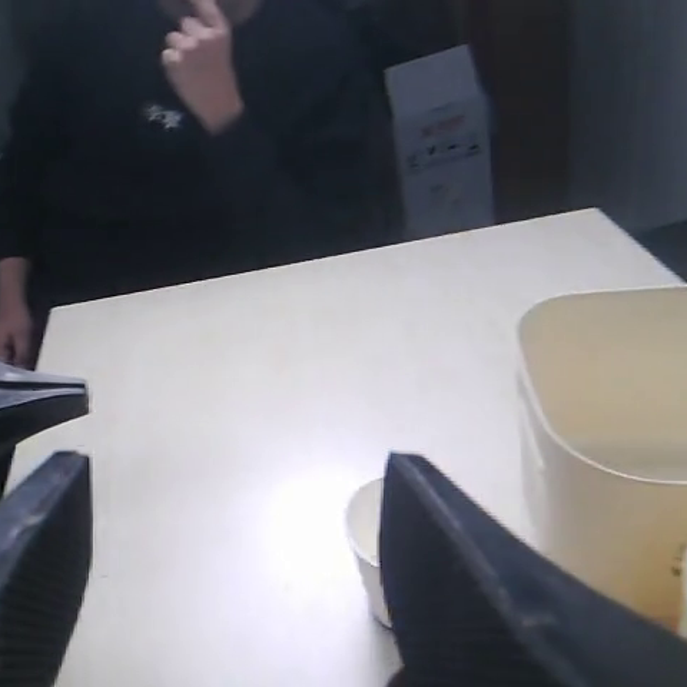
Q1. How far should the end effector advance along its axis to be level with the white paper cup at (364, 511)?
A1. ~308mm

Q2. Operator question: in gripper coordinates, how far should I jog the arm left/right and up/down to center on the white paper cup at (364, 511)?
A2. 88mm right, 227mm down

